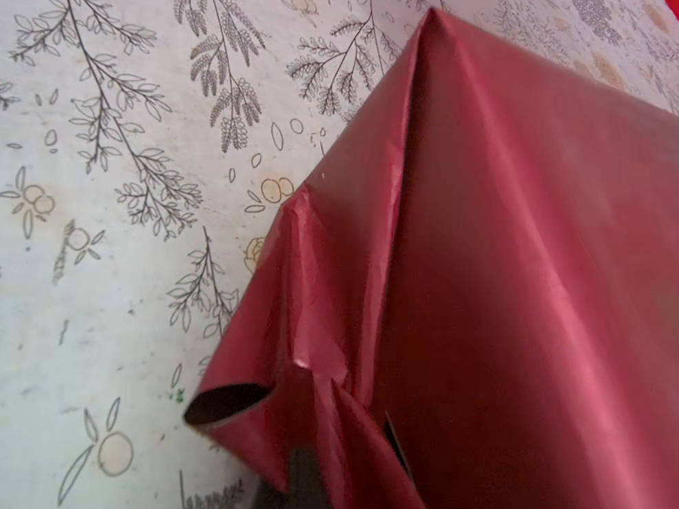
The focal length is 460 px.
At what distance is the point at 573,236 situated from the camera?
3.53 inches

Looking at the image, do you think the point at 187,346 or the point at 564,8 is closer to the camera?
the point at 187,346

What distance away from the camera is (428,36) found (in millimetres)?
107

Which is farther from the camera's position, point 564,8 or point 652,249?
point 564,8

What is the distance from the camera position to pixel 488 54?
0.349ft

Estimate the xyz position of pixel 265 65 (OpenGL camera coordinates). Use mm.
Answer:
(-31, 72, -180)

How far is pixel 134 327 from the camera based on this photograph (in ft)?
0.394

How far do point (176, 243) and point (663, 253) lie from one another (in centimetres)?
11.7

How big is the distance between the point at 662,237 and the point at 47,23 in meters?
0.176

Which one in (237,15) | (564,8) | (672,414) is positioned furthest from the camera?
(564,8)

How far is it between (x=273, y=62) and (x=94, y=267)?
108 millimetres

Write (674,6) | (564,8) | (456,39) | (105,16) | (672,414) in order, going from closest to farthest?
(672,414), (456,39), (105,16), (564,8), (674,6)

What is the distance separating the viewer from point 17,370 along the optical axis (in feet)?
0.336

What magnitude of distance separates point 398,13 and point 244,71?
11.6 centimetres

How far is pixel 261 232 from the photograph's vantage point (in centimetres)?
15.2

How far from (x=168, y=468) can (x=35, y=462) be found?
0.029 metres

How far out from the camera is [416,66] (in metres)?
0.106

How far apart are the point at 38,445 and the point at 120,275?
0.135 ft

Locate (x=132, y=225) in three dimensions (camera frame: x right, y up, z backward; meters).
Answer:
(-0.060, 0.008, -0.129)

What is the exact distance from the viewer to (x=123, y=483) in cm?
10.8

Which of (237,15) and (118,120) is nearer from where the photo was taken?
(118,120)

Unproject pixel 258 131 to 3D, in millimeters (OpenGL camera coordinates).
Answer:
(-31, 43, -166)

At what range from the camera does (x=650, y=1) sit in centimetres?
52.1
